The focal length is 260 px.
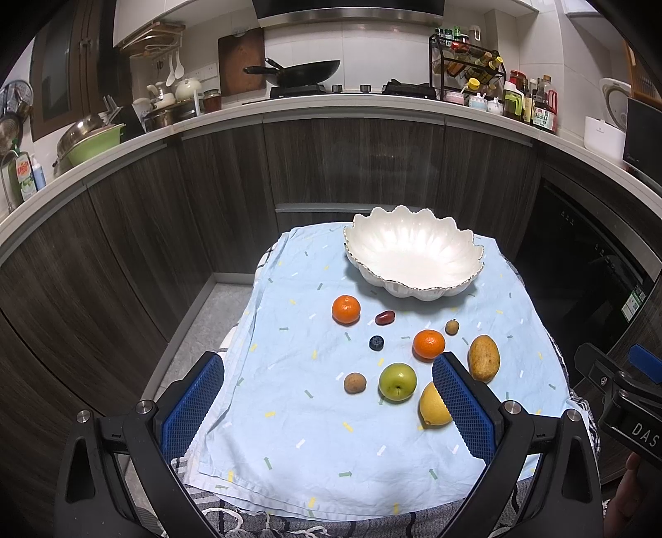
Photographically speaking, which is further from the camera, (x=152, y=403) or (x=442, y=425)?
(x=442, y=425)

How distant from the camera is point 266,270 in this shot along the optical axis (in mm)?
504

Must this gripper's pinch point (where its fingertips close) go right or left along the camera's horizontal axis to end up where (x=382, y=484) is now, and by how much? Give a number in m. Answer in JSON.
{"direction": "right", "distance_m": 0.060}

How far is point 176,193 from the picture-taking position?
82.0 cm

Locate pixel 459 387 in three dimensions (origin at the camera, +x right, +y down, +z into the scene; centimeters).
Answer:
(4.8, 3.9, 7.9)

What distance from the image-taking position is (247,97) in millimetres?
1042

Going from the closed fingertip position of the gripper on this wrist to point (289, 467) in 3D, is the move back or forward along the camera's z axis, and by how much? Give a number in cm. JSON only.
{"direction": "forward", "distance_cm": 10.2}

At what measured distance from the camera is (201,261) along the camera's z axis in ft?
3.48

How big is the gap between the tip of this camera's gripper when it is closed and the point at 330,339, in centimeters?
25.3

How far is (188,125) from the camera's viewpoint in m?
0.68

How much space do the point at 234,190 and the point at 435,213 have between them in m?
0.75

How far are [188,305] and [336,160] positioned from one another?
835mm

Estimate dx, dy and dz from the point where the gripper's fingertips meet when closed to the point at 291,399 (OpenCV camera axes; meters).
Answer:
(-0.047, 0.118, 0.173)

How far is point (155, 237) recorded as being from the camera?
0.74m

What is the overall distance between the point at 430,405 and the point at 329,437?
12.5 centimetres

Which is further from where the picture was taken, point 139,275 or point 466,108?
point 139,275

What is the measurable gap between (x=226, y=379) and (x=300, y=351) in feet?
0.39

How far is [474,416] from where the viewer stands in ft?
0.22

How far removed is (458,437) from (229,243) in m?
1.05

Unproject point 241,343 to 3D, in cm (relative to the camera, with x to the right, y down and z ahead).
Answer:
(-13.4, 9.6, 37.2)

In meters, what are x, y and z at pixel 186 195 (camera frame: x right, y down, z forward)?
(-0.584, -0.357, 0.891)

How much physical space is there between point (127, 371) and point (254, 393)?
2.118 feet

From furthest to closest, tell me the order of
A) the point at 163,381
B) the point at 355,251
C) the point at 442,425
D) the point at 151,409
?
1. the point at 163,381
2. the point at 355,251
3. the point at 442,425
4. the point at 151,409

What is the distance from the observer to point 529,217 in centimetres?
72.0

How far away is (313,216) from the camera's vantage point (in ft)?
2.99

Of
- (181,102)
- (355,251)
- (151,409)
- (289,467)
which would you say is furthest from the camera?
(181,102)

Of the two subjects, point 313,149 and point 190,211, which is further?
point 190,211
